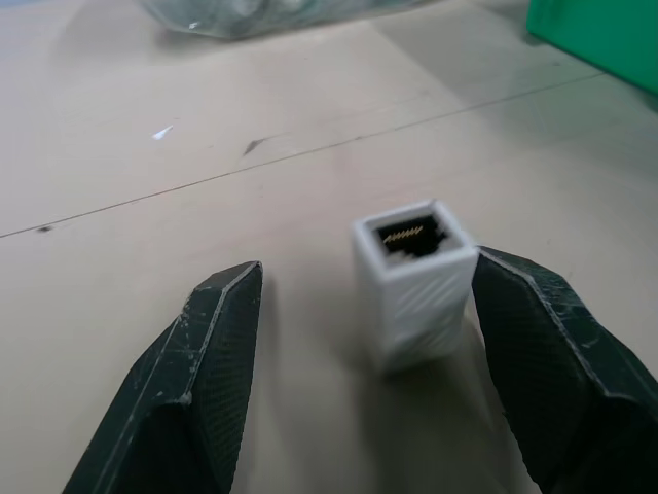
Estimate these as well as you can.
What's the depth of pixel column 441, row 112 in this frame? Round it. Tell me briefly. Answer: The camera is 17 cm from pixel column 441, row 112.
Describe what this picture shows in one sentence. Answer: A small white block with a socket containing gold-coloured contacts stands on a pale, marked surface between two dark gripper fingers, with a green object and a clear plastic item in the background.
How far back from the lens is the white coupler @ column 413, row 281? Round it. Tell me briefly. Answer: It's about 7 cm away.
i need the depth for pixel column 408, row 318
Round it. Tell me briefly. Answer: Its depth is about 8 cm.
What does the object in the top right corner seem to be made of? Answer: Green plastic
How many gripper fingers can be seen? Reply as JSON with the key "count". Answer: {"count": 2}
Measure how far the white coupler @ column 413, row 281 and pixel column 441, row 112 are from each other. Round it. Tell me briefly. Answer: Roughly 12 cm.
